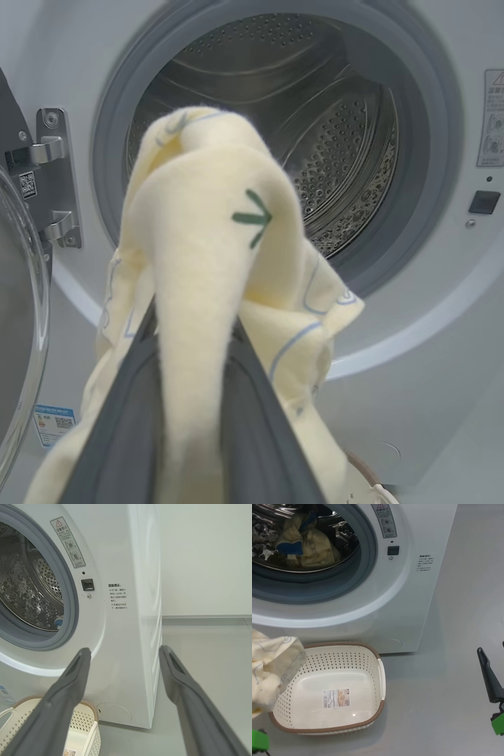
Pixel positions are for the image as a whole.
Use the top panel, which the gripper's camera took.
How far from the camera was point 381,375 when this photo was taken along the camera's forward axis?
0.432 metres

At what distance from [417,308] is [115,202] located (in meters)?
0.341

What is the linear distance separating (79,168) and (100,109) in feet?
0.180

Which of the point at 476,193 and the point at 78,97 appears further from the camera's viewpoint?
the point at 476,193

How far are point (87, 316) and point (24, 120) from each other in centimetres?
20.0

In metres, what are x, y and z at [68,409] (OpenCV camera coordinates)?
(-0.234, 0.205, 0.412)

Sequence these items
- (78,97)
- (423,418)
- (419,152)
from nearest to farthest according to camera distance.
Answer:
(78,97), (419,152), (423,418)

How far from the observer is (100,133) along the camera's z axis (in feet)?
0.883

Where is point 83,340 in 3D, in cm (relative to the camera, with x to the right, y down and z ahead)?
(-18.4, 9.8, 35.4)

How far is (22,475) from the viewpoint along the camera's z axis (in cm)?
46.3

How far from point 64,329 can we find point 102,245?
4.30 inches

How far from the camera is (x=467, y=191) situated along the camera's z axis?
0.350 m

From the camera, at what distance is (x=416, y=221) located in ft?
1.173

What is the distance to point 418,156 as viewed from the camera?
1.138 ft

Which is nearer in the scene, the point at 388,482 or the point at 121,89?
the point at 121,89

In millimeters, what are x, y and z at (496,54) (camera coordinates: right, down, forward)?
(193, -157, 293)

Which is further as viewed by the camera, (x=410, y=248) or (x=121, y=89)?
(x=410, y=248)

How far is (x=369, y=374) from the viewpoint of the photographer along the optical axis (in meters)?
0.429

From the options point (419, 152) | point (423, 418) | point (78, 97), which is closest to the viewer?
point (78, 97)

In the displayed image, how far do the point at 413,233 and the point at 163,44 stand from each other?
0.286 meters

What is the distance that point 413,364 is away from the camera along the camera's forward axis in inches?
16.83

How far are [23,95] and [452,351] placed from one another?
49.9 centimetres

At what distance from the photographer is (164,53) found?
250mm
